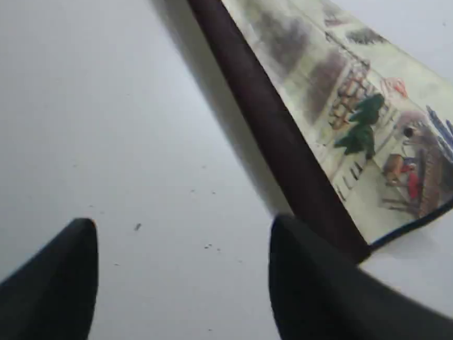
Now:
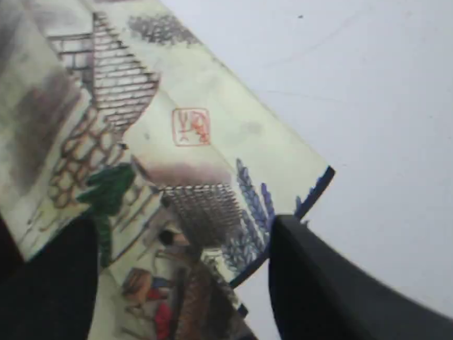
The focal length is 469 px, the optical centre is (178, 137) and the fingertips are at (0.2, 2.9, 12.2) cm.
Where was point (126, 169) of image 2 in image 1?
[379, 95]
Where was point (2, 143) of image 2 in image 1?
[298, 98]
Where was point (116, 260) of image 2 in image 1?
[377, 152]
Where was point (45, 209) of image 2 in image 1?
[326, 131]
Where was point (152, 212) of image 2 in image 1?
[397, 119]
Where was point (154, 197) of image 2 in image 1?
[397, 111]
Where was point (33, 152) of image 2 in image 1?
[318, 99]
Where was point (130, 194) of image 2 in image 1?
[383, 110]
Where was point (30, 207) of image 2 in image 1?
[316, 132]
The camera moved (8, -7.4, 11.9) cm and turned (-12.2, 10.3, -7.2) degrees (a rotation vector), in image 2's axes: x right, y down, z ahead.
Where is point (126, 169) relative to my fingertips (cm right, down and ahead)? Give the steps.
Same point in image 1: (379, 95)
Lens distortion: small
Corrected for the turn = (379, 95) rotated by (12.2, -10.3, 7.2) degrees = (300, 17)
Parallax in x = 300 - 126 = 174 px
Pixels from centre = 300 - 178 = 122 px
Depth = (focal length × move right - pixels from centre × move ahead) / parallax = (469 × 8 - 122 × 11.9) / 174 = (3752 - 1451.8) / 174 = 2300.2 / 174 = 13.2 cm
Right of the camera = (x - centre x) × depth / focal length = (126 - 178) × 13.2 / 469 = -1.5 cm
Down from the camera = (y - centre y) × depth / focal length = (169 - 137) × 13.2 / 469 = 0.9 cm
Offset = (right, down, depth) - fingertips = (-1.5, 0.9, 13.2) - (0.2, 2.9, 12.2) = (-1.7, -2.0, 1.0) cm
Would closing now pinch that exact spot? no
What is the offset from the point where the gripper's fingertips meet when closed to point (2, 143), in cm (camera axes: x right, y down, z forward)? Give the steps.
Same point in image 1: (298, 98)
Lens distortion: small
Corrected for the turn = (298, 98) rotated by (12.2, -10.3, 7.2) degrees = (224, 7)
Parallax in x = 224 - 2 = 222 px
Pixels from centre = 224 - 178 = 46 px
Depth = (focal length × move right - pixels from centre × move ahead) / parallax = (469 × 8 - 46 × 11.9) / 222 = (3752 - 547.4) / 222 = 3204.6 / 222 = 14.4 cm
Right of the camera = (x - centre x) × depth / focal length = (2 - 178) × 14.4 / 469 = -5.4 cm
Down from the camera = (y - centre y) × depth / focal length = (143 - 137) × 14.4 / 469 = 0.2 cm
Offset = (right, down, depth) - fingertips = (-5.4, 0.2, 14.4) - (0.2, 2.9, 12.2) = (-5.6, -2.7, 2.2) cm
Would closing now pinch that exact spot? no
